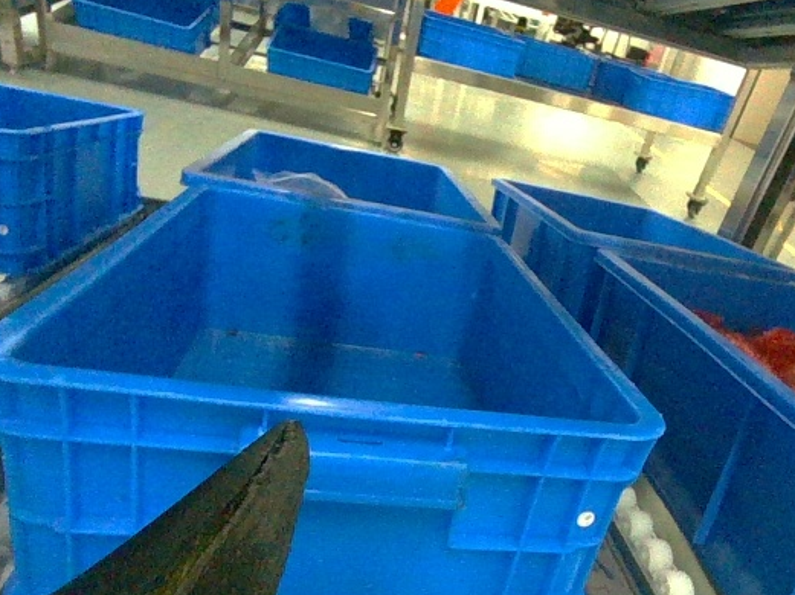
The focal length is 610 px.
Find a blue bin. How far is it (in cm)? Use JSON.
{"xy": [379, 182], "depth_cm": 104.2}
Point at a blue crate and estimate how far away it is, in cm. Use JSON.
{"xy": [57, 157], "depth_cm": 71.6}
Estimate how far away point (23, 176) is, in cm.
65.8
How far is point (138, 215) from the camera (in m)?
0.965
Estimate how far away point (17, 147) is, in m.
0.638
